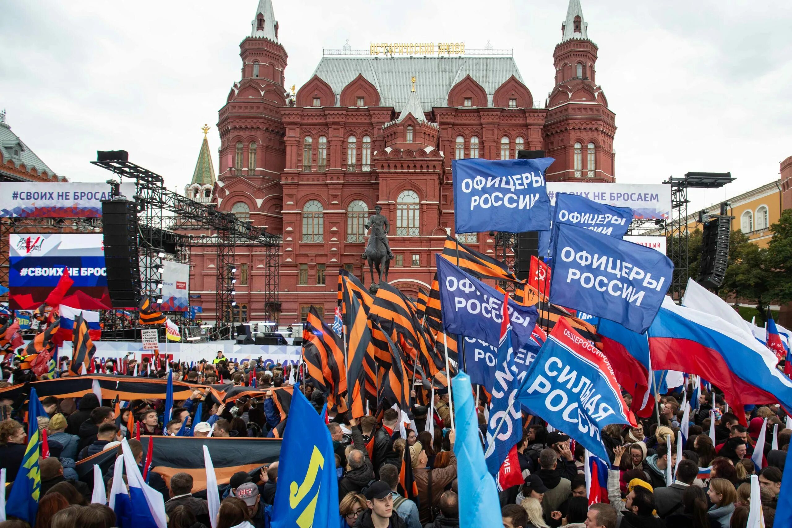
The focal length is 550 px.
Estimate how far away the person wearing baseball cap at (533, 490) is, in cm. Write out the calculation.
Opposite edges: (537, 475), (516, 503)
True size ≈ 30.5 cm
Size in the image = sqrt((537 - 516)^2 + (503 - 475)^2) = 35 px
Depth = focal length * true size / size in the image = 550 * 30.5 / 35 = 479.3 cm
